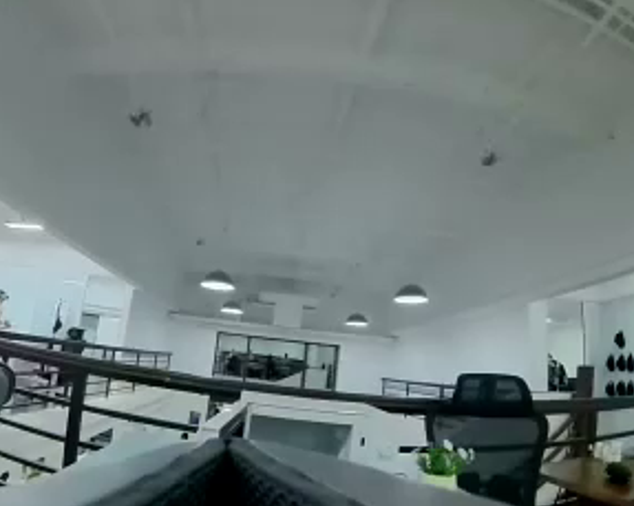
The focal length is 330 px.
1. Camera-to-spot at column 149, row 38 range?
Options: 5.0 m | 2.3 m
2.3 m
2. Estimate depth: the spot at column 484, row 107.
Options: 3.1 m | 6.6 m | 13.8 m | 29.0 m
3.1 m
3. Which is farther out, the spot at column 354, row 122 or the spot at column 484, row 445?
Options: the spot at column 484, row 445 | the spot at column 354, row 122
the spot at column 354, row 122
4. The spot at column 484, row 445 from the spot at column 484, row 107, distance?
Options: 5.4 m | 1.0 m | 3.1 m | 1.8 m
3.1 m
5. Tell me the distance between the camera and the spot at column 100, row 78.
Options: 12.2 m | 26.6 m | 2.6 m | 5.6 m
2.6 m
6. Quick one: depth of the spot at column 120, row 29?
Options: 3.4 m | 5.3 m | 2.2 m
2.2 m
